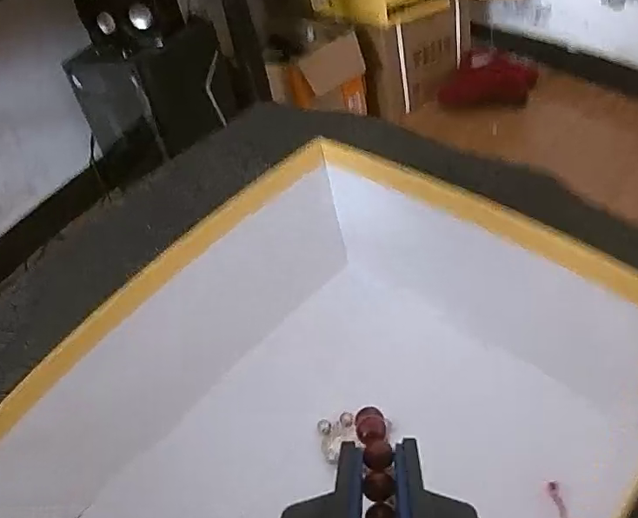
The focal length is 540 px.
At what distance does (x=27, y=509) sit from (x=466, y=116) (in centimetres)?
135.3

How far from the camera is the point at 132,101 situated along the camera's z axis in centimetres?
103.7

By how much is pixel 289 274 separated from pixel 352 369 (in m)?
0.076

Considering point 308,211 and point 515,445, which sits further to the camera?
point 308,211

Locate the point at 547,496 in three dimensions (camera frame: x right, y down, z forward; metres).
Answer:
(0.119, 0.123, 0.241)

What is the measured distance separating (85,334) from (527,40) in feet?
5.309

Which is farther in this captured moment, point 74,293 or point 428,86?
point 428,86

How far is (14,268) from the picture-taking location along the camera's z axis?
4.200 ft

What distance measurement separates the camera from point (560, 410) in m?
0.274

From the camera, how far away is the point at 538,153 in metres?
1.207

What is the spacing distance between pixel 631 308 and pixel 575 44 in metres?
1.473

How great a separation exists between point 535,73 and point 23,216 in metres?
1.466

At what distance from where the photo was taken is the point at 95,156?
4.407 ft

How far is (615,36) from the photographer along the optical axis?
1256mm

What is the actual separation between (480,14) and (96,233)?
4.903 feet

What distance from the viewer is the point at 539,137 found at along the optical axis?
4.104ft

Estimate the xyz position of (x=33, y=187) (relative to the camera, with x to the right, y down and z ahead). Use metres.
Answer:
(-0.755, -0.208, 1.258)

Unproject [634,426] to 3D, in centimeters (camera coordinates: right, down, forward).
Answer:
(17.7, 9.1, 25.1)

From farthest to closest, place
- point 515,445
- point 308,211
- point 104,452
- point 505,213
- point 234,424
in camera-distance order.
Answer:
point 308,211 → point 234,424 → point 104,452 → point 515,445 → point 505,213

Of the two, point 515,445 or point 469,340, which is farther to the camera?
point 469,340

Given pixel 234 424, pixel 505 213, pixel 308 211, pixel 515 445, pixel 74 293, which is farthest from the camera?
pixel 74 293

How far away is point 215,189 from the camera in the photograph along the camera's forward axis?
50.6 centimetres

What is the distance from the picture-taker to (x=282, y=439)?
30.3 cm
